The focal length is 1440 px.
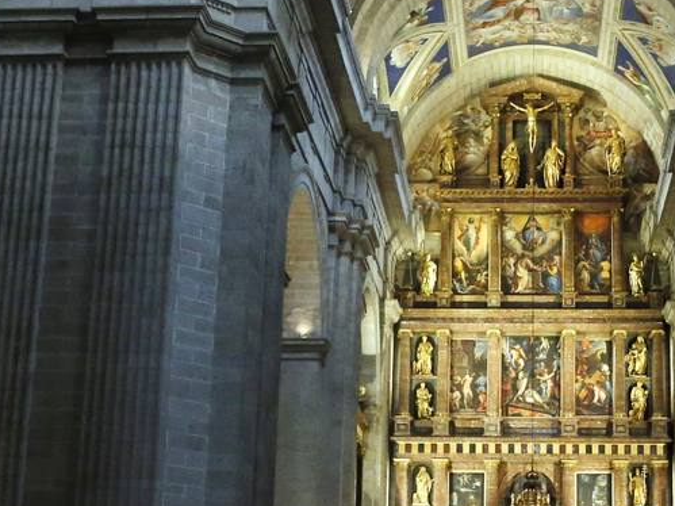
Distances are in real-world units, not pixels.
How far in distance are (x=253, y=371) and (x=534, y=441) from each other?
59.0ft

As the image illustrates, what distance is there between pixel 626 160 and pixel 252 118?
19899 mm

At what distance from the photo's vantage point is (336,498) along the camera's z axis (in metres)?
22.5

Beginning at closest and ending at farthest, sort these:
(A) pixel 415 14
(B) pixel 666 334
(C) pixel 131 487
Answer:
(C) pixel 131 487 < (A) pixel 415 14 < (B) pixel 666 334

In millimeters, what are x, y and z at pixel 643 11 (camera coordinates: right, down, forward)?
(5647, -4492, 26191)

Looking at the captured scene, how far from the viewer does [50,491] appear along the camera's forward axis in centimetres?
1433

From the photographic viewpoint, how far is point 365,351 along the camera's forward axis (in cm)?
3044

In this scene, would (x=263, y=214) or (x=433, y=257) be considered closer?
(x=263, y=214)

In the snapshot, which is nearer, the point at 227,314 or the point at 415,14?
the point at 227,314

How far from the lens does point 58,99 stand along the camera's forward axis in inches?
604

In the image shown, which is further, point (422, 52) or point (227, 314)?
point (422, 52)

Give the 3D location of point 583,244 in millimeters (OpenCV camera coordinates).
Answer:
(5864, -208, 33977)

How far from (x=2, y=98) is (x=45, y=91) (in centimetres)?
44

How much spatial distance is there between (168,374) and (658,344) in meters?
20.7

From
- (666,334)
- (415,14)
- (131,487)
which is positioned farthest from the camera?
(666,334)

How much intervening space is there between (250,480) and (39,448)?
2.19 m

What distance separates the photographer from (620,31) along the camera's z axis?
27.8 m

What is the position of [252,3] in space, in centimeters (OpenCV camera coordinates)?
(-91, -273, 1599)

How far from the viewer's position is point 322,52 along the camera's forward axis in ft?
64.6

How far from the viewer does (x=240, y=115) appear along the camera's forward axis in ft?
51.6

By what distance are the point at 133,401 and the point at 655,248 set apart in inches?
798

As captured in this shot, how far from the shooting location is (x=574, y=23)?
28.9 m

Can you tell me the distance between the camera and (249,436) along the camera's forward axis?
50.5 feet
